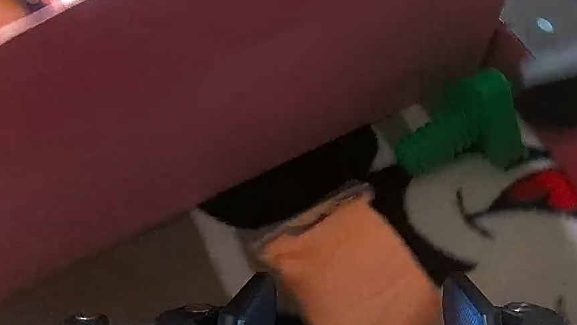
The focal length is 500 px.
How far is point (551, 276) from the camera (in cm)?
18.1
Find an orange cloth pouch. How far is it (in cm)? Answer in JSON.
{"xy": [365, 299], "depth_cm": 14.7}
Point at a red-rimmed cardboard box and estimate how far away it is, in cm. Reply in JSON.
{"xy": [224, 62], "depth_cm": 13.3}
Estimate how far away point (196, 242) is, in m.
0.178
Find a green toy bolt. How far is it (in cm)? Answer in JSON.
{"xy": [478, 117], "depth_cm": 18.7}
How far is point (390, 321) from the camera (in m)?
0.145
